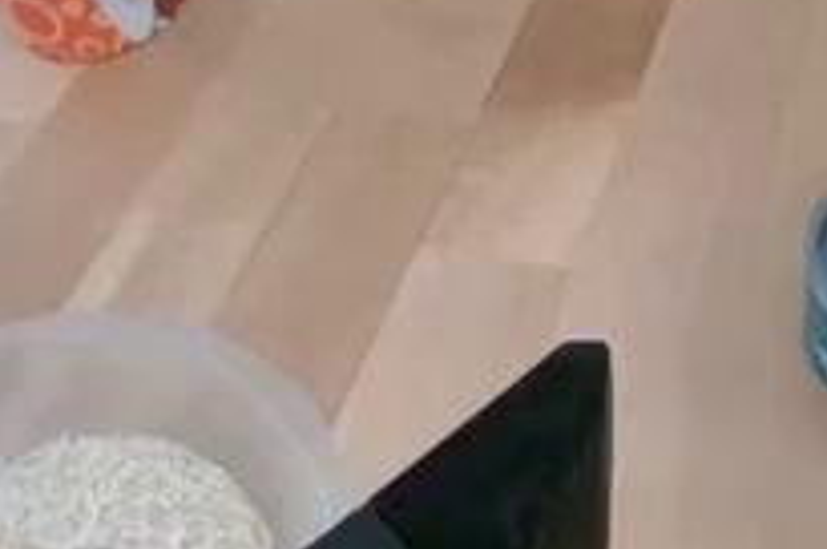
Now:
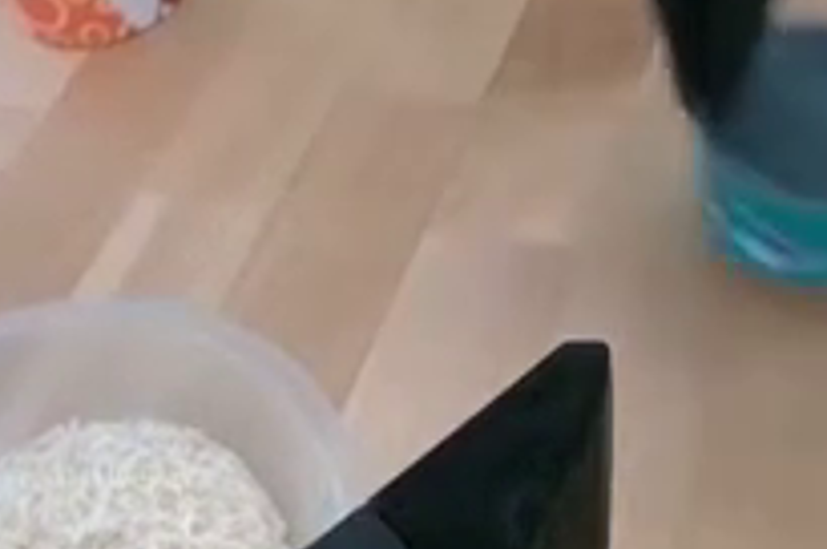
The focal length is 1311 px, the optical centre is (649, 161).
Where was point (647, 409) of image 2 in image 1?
[638, 429]
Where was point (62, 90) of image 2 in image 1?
[57, 103]
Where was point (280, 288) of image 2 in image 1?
[272, 304]
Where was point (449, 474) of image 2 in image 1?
on the gripper
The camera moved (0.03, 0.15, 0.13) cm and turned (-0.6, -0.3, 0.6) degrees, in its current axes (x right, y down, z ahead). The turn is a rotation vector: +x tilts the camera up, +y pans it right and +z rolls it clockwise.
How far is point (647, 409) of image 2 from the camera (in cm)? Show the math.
Same point in image 1: (638, 429)
Lens distortion: small
With the camera's turn undone = (638, 429) rotated by (0.6, 0.3, -0.6) degrees = (648, 415)
Disparity in y = 415 - 409 = 6 px, too small to triangulate
Depth by eye ≈ 34.1 cm
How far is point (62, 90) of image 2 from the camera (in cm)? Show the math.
Same point in image 1: (57, 103)
Lens distortion: small
With the camera's turn undone = (57, 103) rotated by (0.6, 0.3, -0.6) degrees = (64, 96)
Disparity in y = 96 - 90 = 6 px, too small to triangulate
Depth by eye ≈ 43.3 cm
